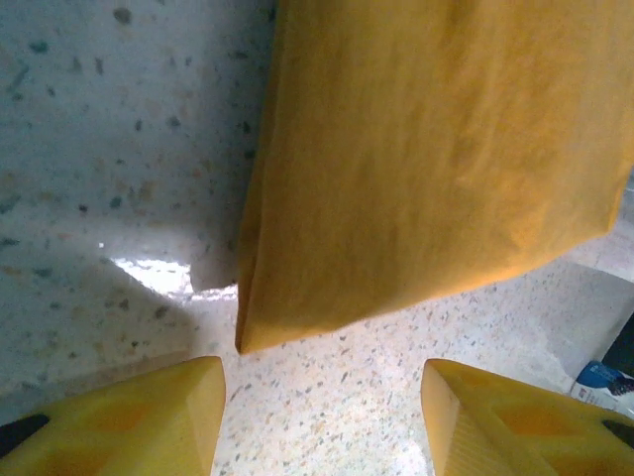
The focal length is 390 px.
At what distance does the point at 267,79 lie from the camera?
3.01 inches

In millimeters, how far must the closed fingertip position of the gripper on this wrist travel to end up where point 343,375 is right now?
55

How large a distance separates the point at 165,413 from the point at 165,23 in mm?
64

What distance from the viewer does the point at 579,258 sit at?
0.873ft

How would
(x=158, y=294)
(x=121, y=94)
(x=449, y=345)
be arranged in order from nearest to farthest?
(x=121, y=94), (x=158, y=294), (x=449, y=345)

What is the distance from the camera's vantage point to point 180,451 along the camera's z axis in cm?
6.7

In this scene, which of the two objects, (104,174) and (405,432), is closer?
(104,174)

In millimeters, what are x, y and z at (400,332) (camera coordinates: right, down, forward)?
(34, 39, 157)

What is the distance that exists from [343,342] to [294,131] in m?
0.080

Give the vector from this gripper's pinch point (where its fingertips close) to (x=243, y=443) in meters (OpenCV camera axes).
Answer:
(-0.026, 0.034, 0.033)

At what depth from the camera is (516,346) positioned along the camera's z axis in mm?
272

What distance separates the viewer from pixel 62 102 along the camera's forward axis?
0.058m

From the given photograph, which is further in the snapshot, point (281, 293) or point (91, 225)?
point (281, 293)

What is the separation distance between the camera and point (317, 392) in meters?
0.139

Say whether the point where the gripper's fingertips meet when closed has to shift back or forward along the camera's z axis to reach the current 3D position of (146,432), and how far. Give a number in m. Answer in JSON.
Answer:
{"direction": "back", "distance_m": 0.034}

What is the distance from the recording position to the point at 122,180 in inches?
2.69

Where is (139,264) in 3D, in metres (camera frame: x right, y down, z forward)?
(-0.036, 0.005, 0.077)

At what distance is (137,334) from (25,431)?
0.026 meters

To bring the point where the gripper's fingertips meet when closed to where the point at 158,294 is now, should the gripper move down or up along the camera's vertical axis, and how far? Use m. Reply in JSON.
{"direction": "up", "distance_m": 0.022}

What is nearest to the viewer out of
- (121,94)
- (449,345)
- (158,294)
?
(121,94)

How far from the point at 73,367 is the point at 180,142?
2.02 inches

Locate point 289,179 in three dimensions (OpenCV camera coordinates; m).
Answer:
(-0.006, -0.013, 0.087)

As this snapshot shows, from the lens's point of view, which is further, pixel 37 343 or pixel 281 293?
pixel 281 293

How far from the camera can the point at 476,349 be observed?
22.3 centimetres

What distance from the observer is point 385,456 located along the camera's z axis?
212mm

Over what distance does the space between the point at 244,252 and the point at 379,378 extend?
103 millimetres
